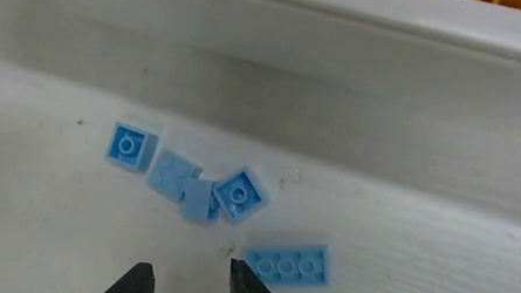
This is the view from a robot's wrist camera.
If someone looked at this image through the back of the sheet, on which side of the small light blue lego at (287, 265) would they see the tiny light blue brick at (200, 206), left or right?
Right

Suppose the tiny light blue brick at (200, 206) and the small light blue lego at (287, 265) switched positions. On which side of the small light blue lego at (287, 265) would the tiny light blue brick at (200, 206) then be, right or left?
Right

